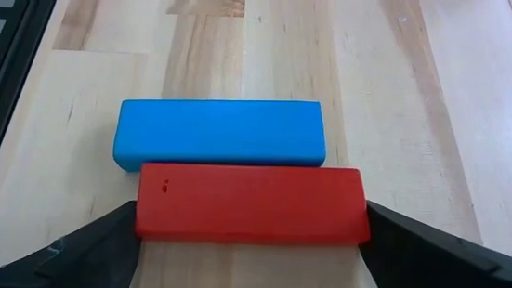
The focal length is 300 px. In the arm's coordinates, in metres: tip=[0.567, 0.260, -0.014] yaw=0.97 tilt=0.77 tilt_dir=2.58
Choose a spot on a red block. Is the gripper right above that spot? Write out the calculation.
Red block: pixel (250, 204)
Going straight down, the gripper lands at: (256, 216)
Gap right in the image ~ -0.003 m
Gap up in the image ~ -0.001 m
Image right, in the arm's axes = (cos(yaw), sin(yaw)) = (cos(0.97), sin(0.97)) = (0.565, 0.825)
Image up, in the arm's axes = (-sin(yaw), cos(yaw)) = (-0.825, 0.565)
Move = gap right * image right + gap up * image up = -0.003 * (0.565, 0.825) + (-0.001) * (-0.825, 0.565) = (-0.001, -0.003) m
Target = tip + move = (0.567, 0.260) + (-0.001, -0.003) = (0.566, 0.257) m
Distance to move = sqrt((-0.001)**2 + (-0.003)**2) = 0.003 m
Lined up (within 0.02 m)? 0.003 < 0.02, so yes
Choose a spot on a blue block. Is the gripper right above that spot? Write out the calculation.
Blue block: pixel (218, 135)
Going straight down, the gripper lands at: (256, 216)
Gap right in the image ~ -0.013 m
Gap up in the image ~ 0.020 m
Image right, in the arm's axes = (cos(yaw), sin(yaw)) = (cos(0.97), sin(0.97)) = (0.565, 0.825)
Image up, in the arm's axes = (-sin(yaw), cos(yaw)) = (-0.825, 0.565)
Move = gap right * image right + gap up * image up = -0.013 * (0.565, 0.825) + 0.020 * (-0.825, 0.565) = (-0.024, 0.001) m
Target = tip + move = (0.567, 0.260) + (-0.024, 0.001) = (0.543, 0.261) m
Distance to move = sqrt((-0.024)**2 + 0.001**2) = 0.024 m
Lined up (within 0.02 m)? 0.024 >= 0.02, so no
